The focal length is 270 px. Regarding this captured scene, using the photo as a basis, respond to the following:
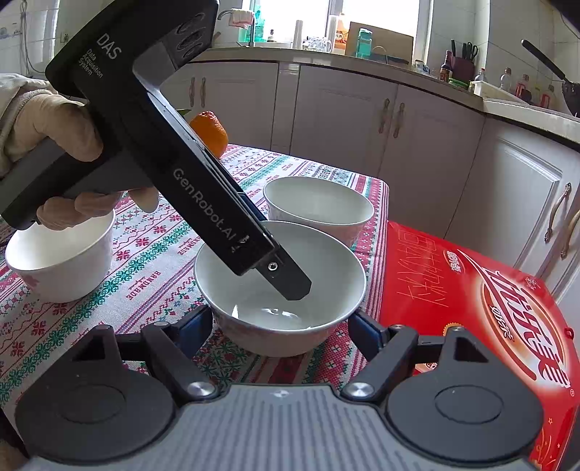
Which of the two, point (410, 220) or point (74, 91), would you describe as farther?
point (410, 220)

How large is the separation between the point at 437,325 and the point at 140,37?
30.3 centimetres

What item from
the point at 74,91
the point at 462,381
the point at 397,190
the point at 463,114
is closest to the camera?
the point at 462,381

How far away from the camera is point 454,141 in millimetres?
836

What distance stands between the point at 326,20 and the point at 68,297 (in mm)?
1755

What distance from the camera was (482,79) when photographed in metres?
0.767

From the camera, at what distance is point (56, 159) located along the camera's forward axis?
10.7cm

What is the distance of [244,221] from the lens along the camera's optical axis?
10.1 cm

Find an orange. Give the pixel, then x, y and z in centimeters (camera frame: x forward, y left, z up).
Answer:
[210, 132], at (43.4, 12.4, 20.4)

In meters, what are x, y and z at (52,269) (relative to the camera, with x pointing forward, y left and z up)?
(0.136, 0.157, -0.014)

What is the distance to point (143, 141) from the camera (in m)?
0.085

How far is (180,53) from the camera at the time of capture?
11.9 centimetres

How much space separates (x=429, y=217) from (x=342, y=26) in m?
1.112

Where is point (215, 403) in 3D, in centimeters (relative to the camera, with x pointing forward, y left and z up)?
(5.2, 1.5, -3.4)

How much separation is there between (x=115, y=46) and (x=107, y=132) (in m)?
0.043

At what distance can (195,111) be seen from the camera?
43.33 inches

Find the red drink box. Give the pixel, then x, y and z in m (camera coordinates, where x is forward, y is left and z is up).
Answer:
[471, 290], at (0.265, -0.231, -0.050)

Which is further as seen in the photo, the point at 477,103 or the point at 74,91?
the point at 477,103

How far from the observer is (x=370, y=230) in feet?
1.073

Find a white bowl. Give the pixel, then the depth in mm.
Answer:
(253, 296), 167 mm
